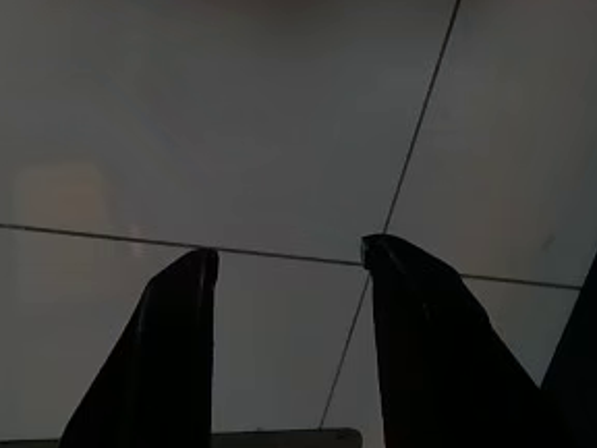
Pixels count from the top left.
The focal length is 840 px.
What distance separates the spot at column 338, row 332 from the camera, in cm? Spell it out. seventy-four centimetres
What distance separates the tiled floor at column 79, row 115 from the camera, in cm? Spell it out. fifty-nine centimetres
What distance separates the spot at column 181, row 276 from the camera, in cm? Spell it out. nine centimetres
What distance separates the spot at column 425, row 222 from the camera, in cm? Spell it out. seventy-two centimetres
